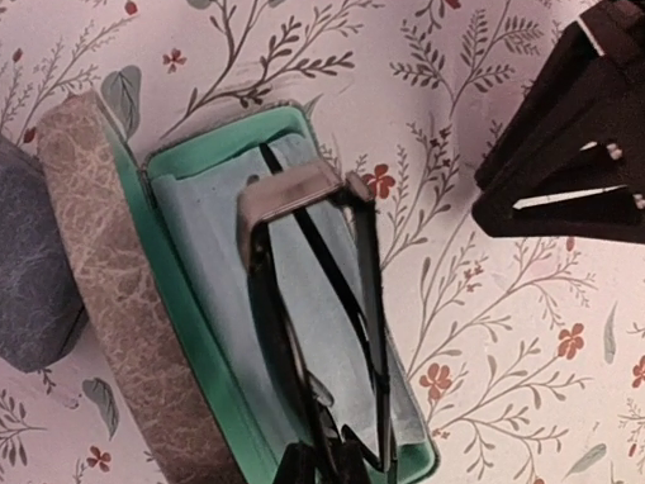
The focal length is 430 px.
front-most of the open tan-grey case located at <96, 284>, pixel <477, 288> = open tan-grey case located at <96, 284>
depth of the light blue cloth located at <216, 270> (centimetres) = 15
